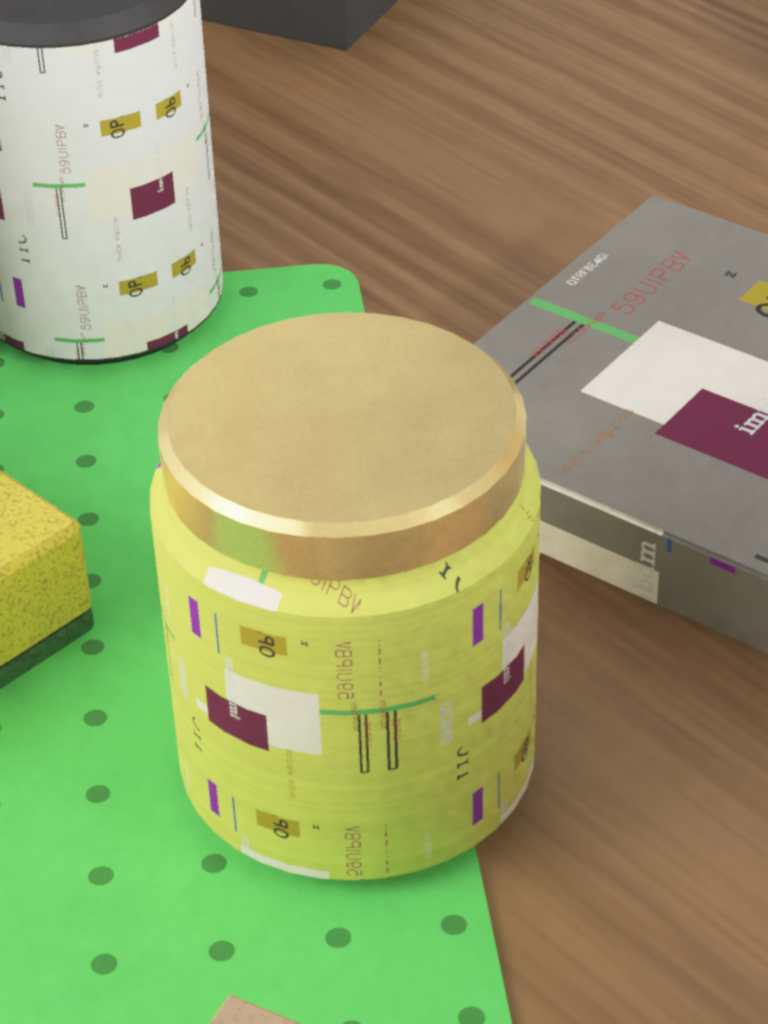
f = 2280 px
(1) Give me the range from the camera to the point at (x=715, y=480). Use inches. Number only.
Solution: 22.9
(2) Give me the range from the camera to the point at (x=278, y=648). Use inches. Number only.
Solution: 18.2
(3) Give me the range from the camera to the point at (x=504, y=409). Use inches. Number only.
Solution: 18.7
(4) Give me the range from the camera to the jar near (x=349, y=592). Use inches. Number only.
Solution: 17.9
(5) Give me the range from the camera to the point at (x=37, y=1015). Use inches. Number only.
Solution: 19.1
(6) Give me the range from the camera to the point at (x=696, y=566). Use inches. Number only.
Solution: 22.3
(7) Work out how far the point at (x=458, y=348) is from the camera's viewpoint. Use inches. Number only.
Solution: 19.3
